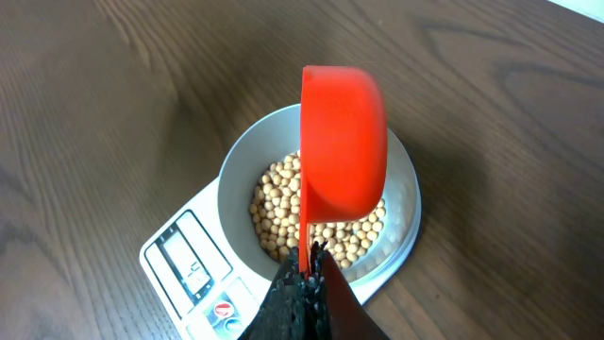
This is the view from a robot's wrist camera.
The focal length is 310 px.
Q: Depth-wise, which is further back, the point at (77, 217) or the point at (412, 182)?
A: The point at (77, 217) lies farther out.
Q: If you measured from the camera, would the point at (95, 235) or the point at (505, 208) be closer?
A: The point at (505, 208), I think.
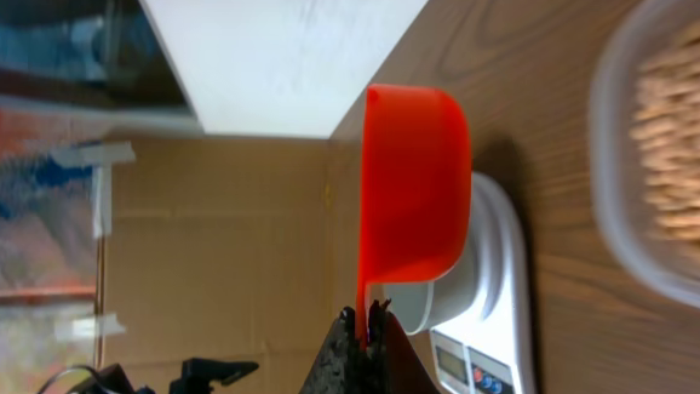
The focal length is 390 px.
Q: Depth-wise, which is further back, the point at (480, 331) or the point at (557, 347)?
A: The point at (480, 331) lies farther out.
Q: If you measured from the camera, would the point at (212, 238) or the point at (610, 11) be closer?
A: The point at (610, 11), I think.
